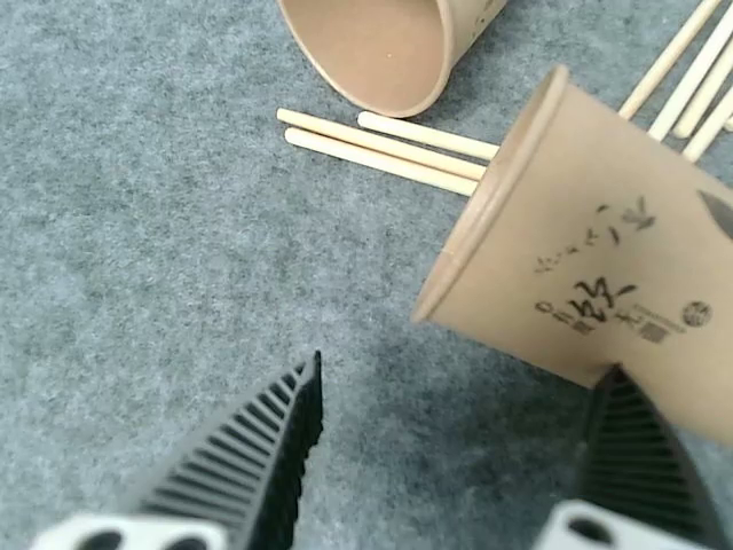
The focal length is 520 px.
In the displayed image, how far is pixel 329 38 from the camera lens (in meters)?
0.176

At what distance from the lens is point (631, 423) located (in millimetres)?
88

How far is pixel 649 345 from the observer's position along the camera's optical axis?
0.098 meters

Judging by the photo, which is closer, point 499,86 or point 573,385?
point 573,385

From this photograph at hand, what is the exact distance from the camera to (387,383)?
0.503 ft

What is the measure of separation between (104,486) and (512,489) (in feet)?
0.381

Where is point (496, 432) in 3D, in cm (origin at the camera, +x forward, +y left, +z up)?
(14.8, -3.8, -4.5)

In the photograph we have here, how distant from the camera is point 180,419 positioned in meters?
0.154

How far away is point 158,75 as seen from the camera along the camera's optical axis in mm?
190

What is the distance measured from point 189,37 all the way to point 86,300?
103 mm

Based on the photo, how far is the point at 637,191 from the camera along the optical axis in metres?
0.093

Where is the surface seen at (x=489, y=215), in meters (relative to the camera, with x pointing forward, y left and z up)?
(0.093, -0.023, 0.011)

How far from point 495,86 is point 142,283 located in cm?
13.6

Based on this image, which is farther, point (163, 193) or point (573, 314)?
point (163, 193)

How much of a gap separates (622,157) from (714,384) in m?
0.047

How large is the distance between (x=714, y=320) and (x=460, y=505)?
0.270 ft

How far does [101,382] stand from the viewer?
0.522 ft

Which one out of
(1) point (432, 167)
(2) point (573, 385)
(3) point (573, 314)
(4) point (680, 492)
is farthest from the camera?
(1) point (432, 167)

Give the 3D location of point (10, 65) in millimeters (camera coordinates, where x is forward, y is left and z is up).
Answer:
(196, 134, 80)

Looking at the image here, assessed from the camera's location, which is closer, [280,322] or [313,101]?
[280,322]

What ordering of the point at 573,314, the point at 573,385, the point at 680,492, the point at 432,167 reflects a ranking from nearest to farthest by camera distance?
the point at 680,492
the point at 573,314
the point at 573,385
the point at 432,167

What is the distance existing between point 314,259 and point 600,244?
9.3 centimetres

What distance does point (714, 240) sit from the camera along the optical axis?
3.67 inches
